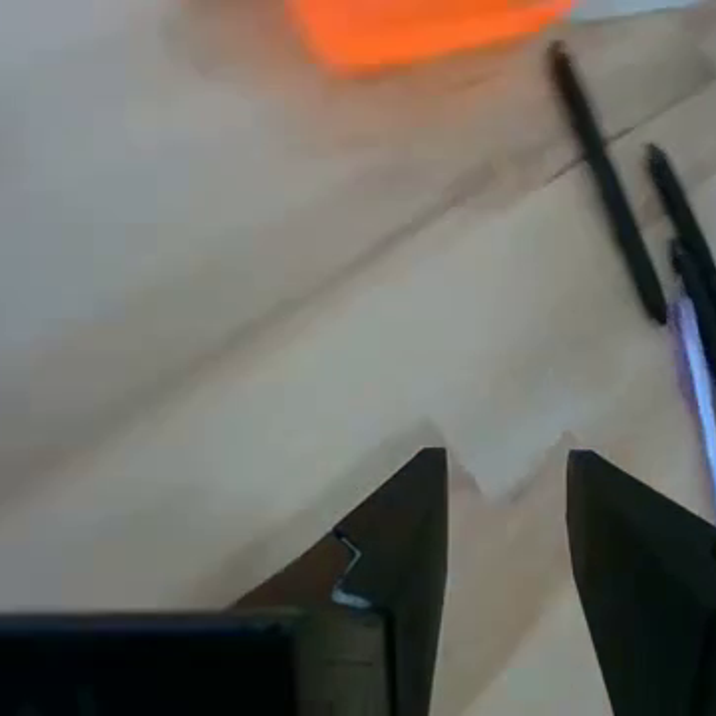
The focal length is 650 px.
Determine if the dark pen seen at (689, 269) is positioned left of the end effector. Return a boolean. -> False
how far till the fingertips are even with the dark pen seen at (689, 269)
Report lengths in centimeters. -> 21.9 centimeters
